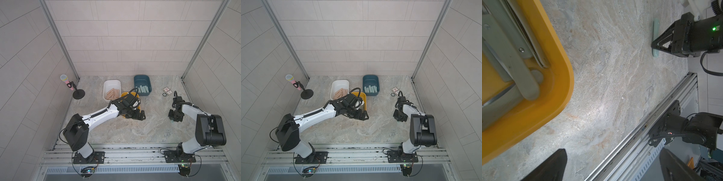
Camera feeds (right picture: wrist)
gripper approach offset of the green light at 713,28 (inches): 6.6
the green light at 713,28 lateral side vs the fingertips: right
